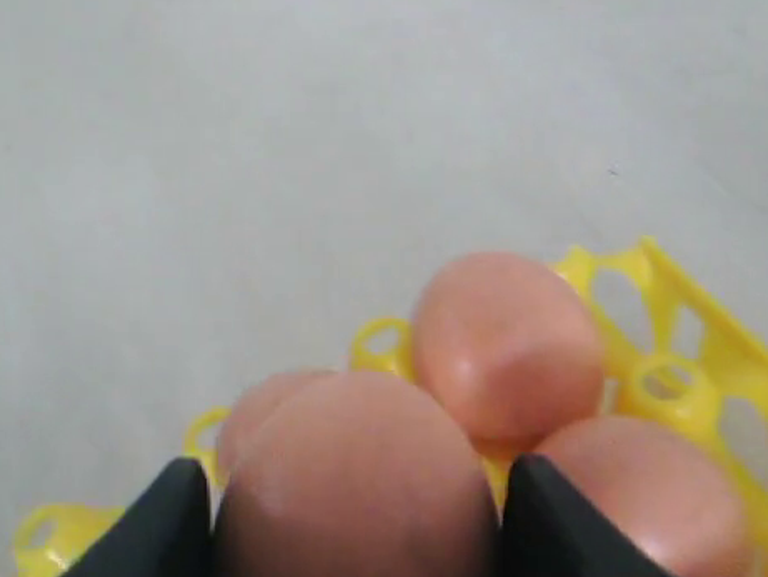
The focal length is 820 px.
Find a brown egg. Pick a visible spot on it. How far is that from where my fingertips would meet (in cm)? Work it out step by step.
Where the fingertips would meet: pixel (358, 516), depth ≈ 12.0 cm
Brown egg: pixel (355, 536), depth ≈ 10.4 cm
Forward = object depth - fingertip depth = 10.4 - 12.0 = -1.6 cm
Right of the fingertips ≈ 0.0 cm
Down from the fingertips ≈ -0.2 cm
Total distance = √(forward² + right² + down²) = √((-1.6)² + 0.0² + (-0.2)²) = 1.6 cm
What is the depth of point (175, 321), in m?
0.31
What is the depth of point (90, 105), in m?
0.43
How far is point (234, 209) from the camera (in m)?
0.34
